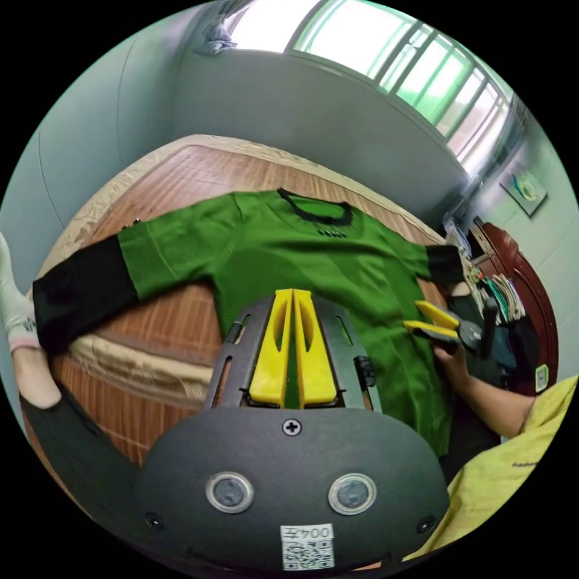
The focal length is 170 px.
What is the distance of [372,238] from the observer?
1.449 feet

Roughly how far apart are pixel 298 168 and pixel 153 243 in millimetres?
558

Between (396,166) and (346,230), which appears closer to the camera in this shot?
(346,230)

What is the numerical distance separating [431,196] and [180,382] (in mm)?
2144

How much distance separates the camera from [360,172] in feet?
3.650

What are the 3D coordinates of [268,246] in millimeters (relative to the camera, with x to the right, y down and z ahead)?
(-42, -87, 296)

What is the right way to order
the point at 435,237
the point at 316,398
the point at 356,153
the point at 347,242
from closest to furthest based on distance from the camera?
the point at 316,398 < the point at 347,242 < the point at 435,237 < the point at 356,153

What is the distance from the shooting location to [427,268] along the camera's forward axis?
49.3 centimetres

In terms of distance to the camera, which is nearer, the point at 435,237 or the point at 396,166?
the point at 435,237

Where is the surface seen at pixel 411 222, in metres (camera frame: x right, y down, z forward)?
(0.605, -0.367, 0.688)

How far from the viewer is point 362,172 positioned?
1.113m

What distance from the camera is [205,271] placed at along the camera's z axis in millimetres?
227

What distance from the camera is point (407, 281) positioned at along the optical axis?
0.405 metres

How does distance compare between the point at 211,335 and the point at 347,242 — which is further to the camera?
the point at 347,242

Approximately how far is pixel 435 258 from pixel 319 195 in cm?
48.6

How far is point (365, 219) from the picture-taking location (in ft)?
1.565

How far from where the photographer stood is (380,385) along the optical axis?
231mm

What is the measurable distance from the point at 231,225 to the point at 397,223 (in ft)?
2.184

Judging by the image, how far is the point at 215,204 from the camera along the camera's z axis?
0.299 m

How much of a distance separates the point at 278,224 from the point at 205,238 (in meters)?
0.151

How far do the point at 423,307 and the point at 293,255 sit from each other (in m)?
0.341

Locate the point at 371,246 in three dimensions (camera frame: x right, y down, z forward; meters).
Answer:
(0.207, -0.128, 0.405)

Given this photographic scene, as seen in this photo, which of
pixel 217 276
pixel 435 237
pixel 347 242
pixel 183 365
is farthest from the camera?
pixel 435 237
